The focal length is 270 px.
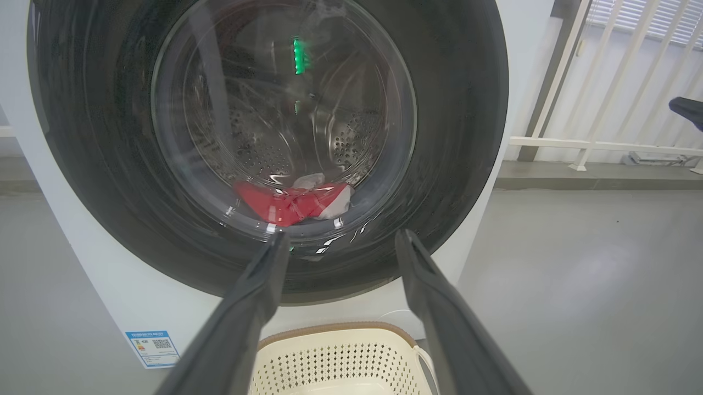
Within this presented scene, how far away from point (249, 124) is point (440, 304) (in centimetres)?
36.8

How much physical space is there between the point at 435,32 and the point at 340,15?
10.0 centimetres

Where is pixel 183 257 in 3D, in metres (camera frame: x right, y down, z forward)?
(-0.218, 0.059, 0.343)

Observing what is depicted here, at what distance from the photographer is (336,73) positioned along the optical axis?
0.332 meters

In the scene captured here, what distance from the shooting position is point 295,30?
0.952 ft

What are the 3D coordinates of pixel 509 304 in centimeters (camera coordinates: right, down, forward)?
(44.4, 26.0, 74.1)

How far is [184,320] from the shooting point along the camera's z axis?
0.439 meters

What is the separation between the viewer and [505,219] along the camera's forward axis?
3.789 ft

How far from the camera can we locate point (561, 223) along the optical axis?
114.9 centimetres

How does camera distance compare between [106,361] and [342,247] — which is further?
[106,361]

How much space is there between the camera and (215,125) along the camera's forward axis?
35.1 centimetres

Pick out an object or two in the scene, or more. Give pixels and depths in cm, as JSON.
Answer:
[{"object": "white railing", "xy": [593, 145], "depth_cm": 151.2}, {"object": "steel drum", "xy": [351, 142], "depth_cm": 39.5}]

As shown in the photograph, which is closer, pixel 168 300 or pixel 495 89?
pixel 495 89

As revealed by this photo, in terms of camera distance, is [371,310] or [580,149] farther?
[580,149]

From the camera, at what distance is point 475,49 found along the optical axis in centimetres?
26.4

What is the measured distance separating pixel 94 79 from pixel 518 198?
1566 millimetres

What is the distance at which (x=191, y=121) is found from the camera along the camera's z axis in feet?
1.092

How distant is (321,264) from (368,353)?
23.9 cm
